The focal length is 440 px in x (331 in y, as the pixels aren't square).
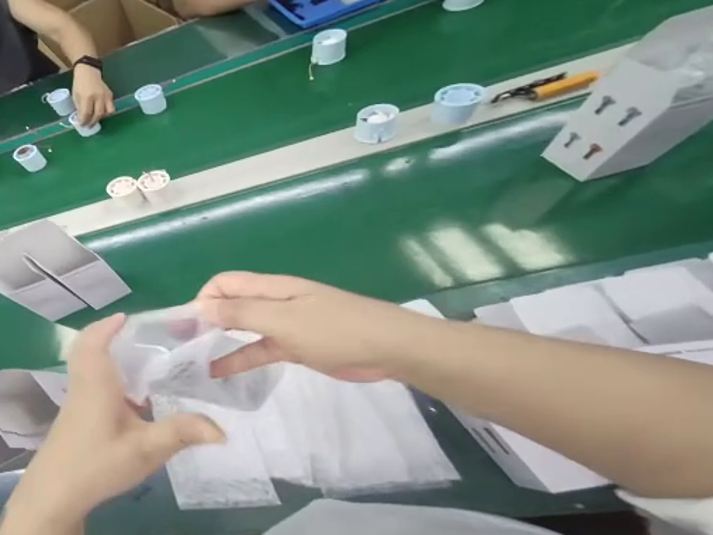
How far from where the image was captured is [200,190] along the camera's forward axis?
772mm

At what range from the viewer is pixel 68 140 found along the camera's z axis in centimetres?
81.8

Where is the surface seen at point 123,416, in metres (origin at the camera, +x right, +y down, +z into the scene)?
(-0.120, 0.119, 0.243)

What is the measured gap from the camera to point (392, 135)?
829mm

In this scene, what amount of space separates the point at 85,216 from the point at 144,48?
25.52 inches

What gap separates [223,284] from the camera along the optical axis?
285 mm

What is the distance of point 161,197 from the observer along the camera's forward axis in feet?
2.446

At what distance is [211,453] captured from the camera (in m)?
0.554

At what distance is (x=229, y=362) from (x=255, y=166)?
0.577 m

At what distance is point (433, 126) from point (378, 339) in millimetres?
674

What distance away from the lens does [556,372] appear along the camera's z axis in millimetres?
274

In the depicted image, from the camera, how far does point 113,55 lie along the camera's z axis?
930mm

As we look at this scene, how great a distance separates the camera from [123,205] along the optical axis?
724 mm

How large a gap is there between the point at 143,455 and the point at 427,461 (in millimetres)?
396

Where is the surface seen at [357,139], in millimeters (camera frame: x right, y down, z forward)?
(3, -273, 840)

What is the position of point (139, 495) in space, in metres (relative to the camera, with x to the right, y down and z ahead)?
(-0.237, 0.387, 0.527)
